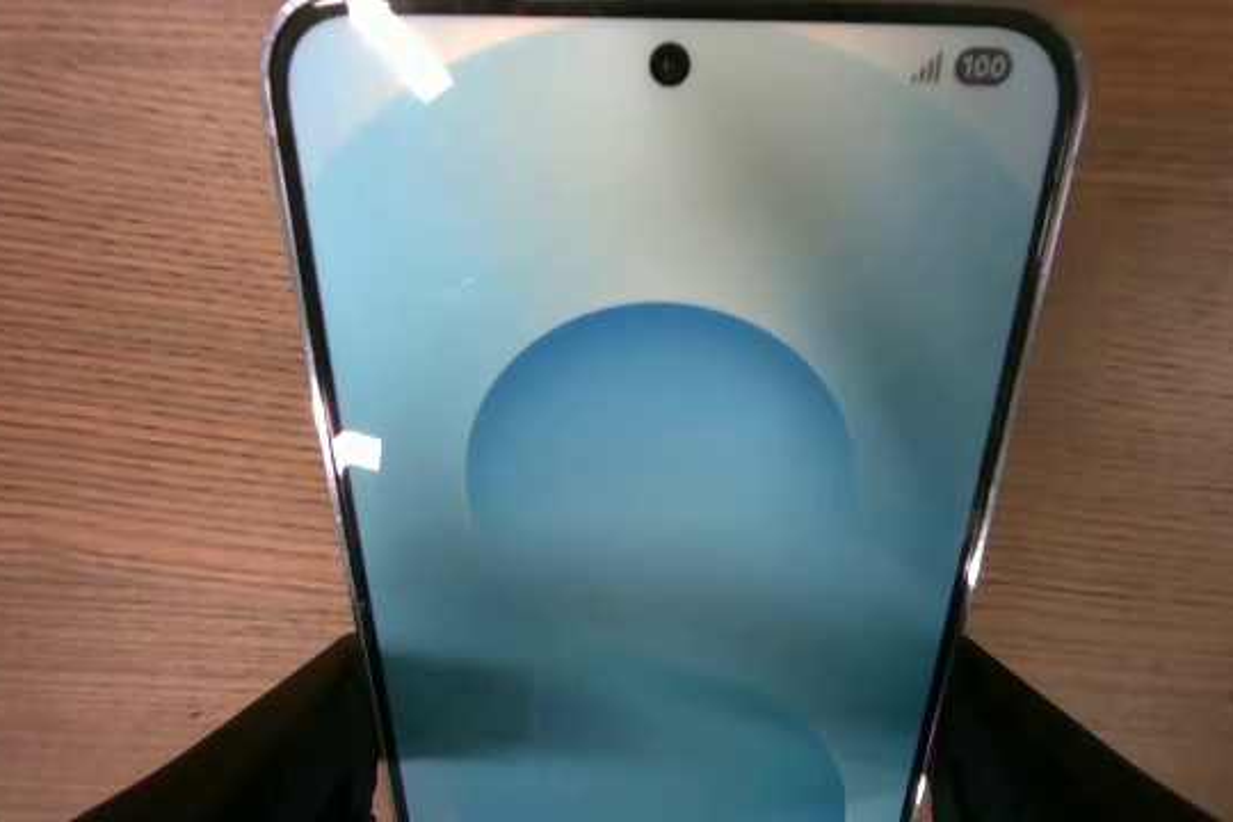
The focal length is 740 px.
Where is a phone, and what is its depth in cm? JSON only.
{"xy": [674, 220], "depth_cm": 6.8}
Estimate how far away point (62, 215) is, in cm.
13.2
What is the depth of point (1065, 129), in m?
0.065
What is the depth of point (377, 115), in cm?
6.5
